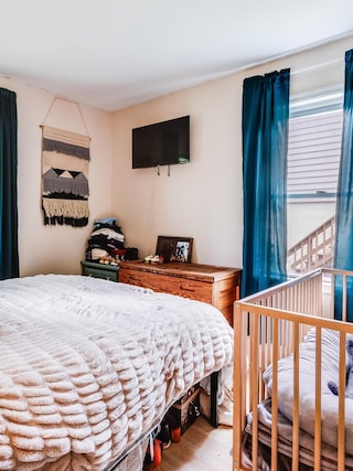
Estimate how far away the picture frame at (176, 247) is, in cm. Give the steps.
Opposite edges: (155, 249), (192, 248)
Real size ≈ 38.3 cm
Size in the image = √((192 − 155)² + (249 − 248)²) = 37 px
Focal length ≈ 320 px
Depth = focal length × real size / size in the image = 320 × 38.3 / 37 = 331.2 cm
